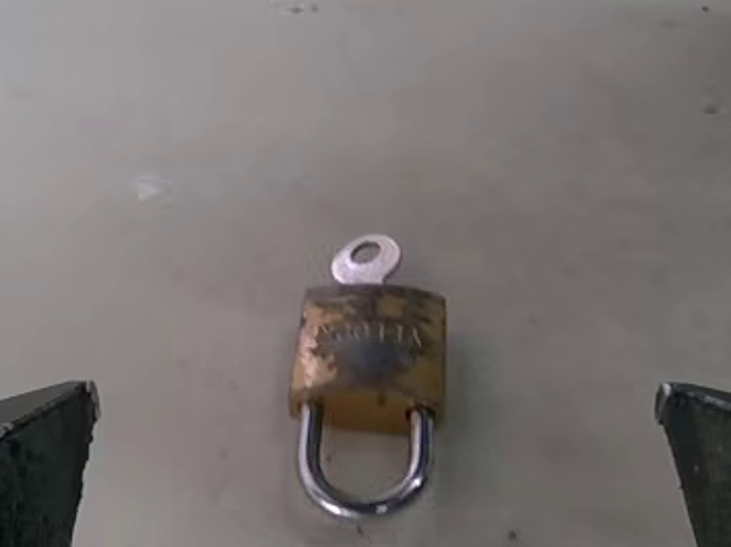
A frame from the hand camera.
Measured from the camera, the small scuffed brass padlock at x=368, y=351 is 125 millimeters away.
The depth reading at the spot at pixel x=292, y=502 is 114 millimeters.
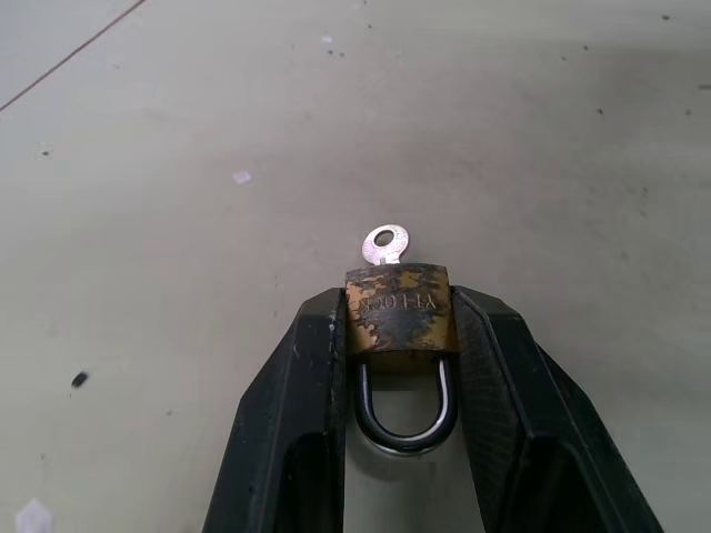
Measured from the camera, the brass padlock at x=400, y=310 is 90 millimeters away.
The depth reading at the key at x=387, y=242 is 113 millimeters.
